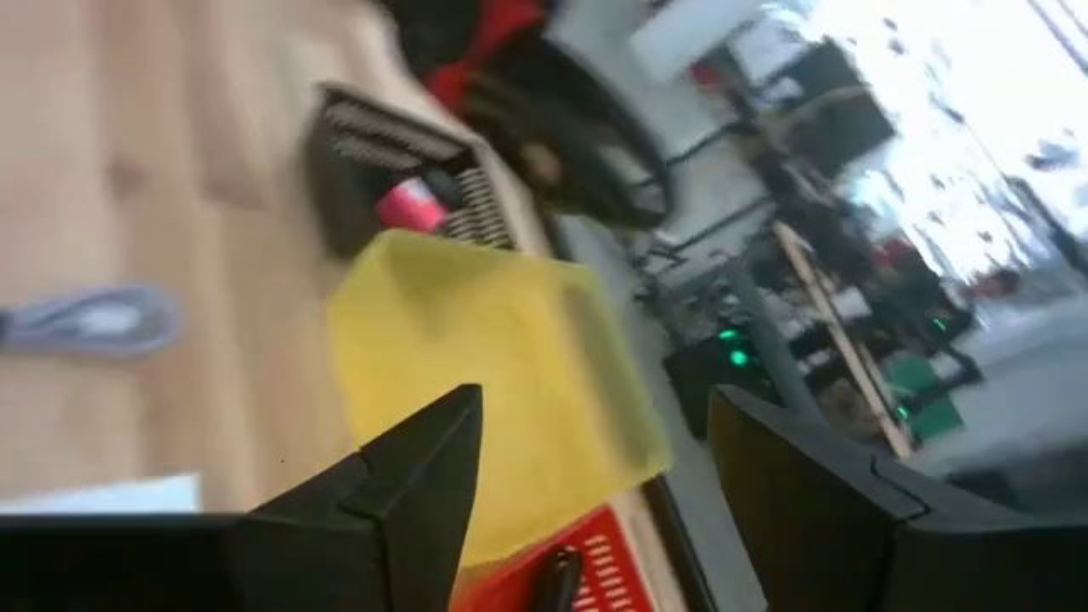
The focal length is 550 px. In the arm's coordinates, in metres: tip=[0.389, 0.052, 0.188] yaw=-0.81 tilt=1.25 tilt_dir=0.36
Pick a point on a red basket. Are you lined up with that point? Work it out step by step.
Red basket: pixel (602, 580)
Spot straight below the gripper: (165, 581)
Offset right in the image ~ 0.251 m
Offset up in the image ~ 0.043 m
Image right, in the arm's axes = (cos(yaw), sin(yaw)) = (cos(-0.81), sin(-0.81)) = (0.689, -0.724)
Image up, in the arm's axes = (-sin(yaw), cos(yaw)) = (0.724, 0.689)
Move = offset right * image right + offset up * image up = 0.251 * (0.689, -0.724) + 0.043 * (0.724, 0.689) = (0.204, -0.152) m
Target = tip + move = (0.389, 0.052) + (0.204, -0.152) = (0.593, -0.100) m
Length of the move = sqrt(0.204**2 + (-0.152)**2) = 0.254 m
Lined up (within 0.02 m)? 0.254 >= 0.02, so no
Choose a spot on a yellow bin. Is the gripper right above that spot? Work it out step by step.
Yellow bin: pixel (454, 313)
Spot straight below the gripper: (165, 581)
Offset right in the image ~ 0.127 m
Offset up in the image ~ 0.219 m
Image right, in the arm's axes = (cos(yaw), sin(yaw)) = (cos(-0.81), sin(-0.81)) = (0.689, -0.724)
Image up, in the arm's axes = (-sin(yaw), cos(yaw)) = (0.724, 0.689)
Move = offset right * image right + offset up * image up = 0.127 * (0.689, -0.724) + 0.219 * (0.724, 0.689) = (0.246, 0.059) m
Target = tip + move = (0.389, 0.052) + (0.246, 0.059) = (0.635, 0.111) m
Length of the move = sqrt(0.246**2 + 0.059**2) = 0.253 m
Lined up (within 0.02 m)? 0.253 >= 0.02, so no
